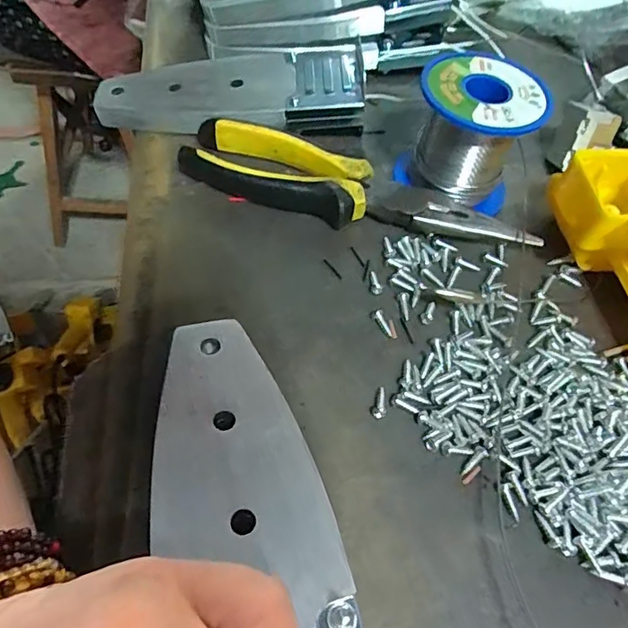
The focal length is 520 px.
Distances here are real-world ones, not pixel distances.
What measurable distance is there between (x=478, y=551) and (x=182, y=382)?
0.129 m

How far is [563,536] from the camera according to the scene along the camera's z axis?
0.644 ft

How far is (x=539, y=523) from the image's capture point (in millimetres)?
201

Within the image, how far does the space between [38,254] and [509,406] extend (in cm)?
122.5

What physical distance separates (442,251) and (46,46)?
0.766 metres

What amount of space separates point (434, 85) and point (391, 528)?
0.211m

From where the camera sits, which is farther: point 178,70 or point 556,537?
point 178,70

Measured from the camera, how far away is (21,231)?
1209 mm

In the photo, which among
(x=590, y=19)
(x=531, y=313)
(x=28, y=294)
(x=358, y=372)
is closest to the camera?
(x=358, y=372)

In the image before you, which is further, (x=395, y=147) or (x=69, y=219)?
(x=69, y=219)

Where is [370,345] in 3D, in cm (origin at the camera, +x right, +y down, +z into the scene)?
(2.6, 1.5, 24.2)

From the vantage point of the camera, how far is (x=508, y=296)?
263 mm

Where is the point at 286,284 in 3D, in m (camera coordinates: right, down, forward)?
(-0.013, -0.015, 0.258)

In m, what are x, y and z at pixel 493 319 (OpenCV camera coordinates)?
(0.087, 0.003, 0.252)

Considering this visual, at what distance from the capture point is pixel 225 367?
20.9 cm

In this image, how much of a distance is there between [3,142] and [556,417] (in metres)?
1.506

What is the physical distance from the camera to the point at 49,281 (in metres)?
1.135

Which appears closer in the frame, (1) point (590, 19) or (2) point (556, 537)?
(2) point (556, 537)

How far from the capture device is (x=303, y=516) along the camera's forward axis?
0.571ft

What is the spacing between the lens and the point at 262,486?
180mm

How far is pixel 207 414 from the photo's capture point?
0.196 m

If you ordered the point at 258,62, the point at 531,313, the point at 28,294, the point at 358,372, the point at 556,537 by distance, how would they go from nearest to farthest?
1. the point at 556,537
2. the point at 358,372
3. the point at 531,313
4. the point at 258,62
5. the point at 28,294

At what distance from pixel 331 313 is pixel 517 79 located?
15.7 cm
